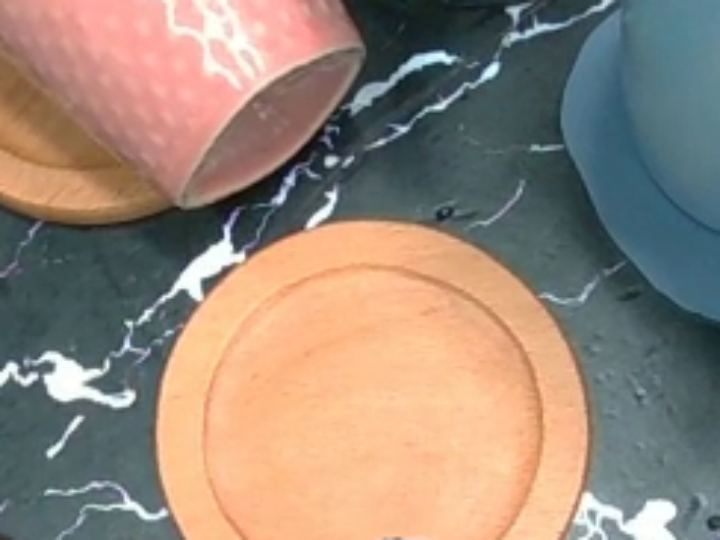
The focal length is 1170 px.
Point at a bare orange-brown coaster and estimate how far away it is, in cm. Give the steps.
Pixel: (370, 388)
Edge pixels: (167, 488), (577, 365)
Size in the image = √((577 − 167)² + (488 − 365)²) = 428 px
Real size ≈ 8.8 cm
Distance = focal length × real size / size in the image = 1170 × 8.8 / 428 = 24.1 cm
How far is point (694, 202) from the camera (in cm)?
22.6
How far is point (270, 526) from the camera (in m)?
0.238
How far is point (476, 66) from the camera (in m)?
0.259
